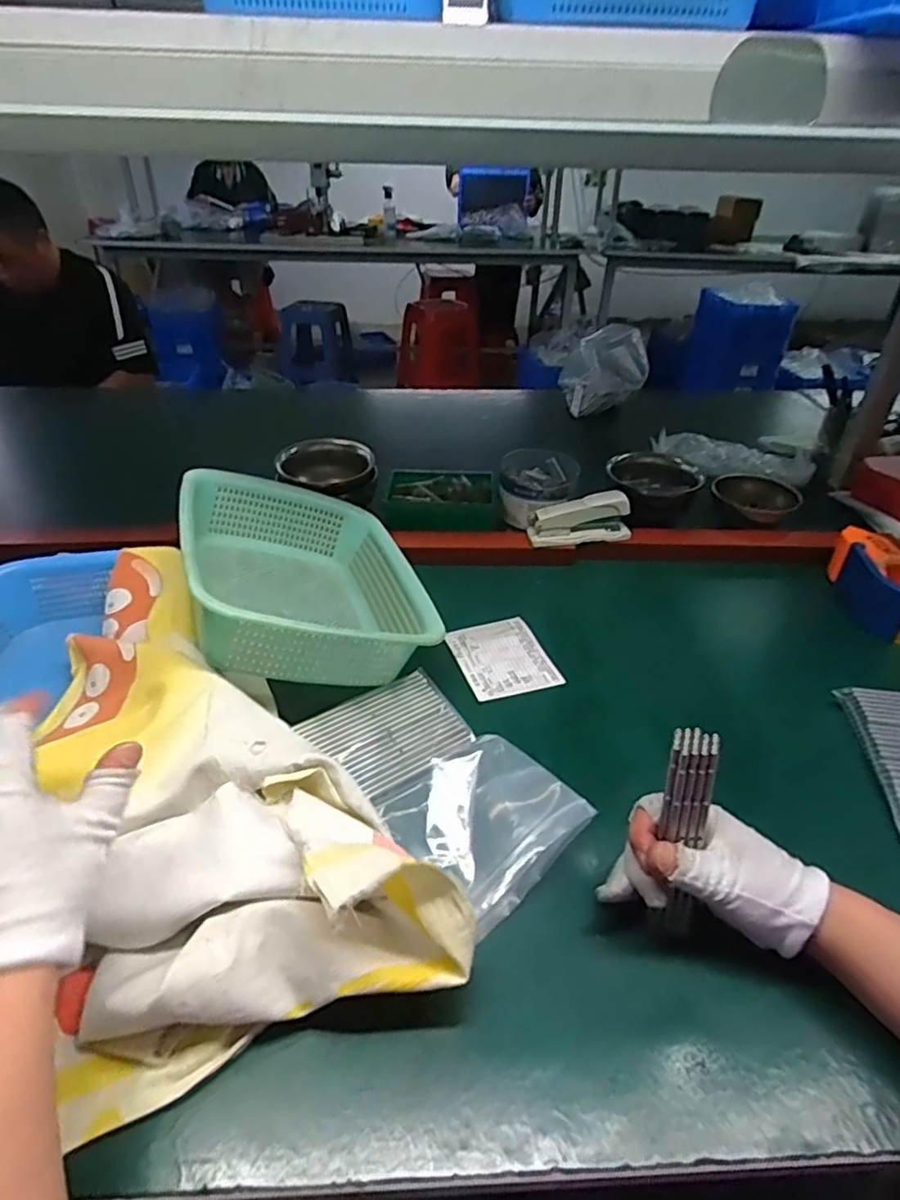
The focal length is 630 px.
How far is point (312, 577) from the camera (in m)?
0.60
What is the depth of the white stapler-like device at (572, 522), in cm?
78.3
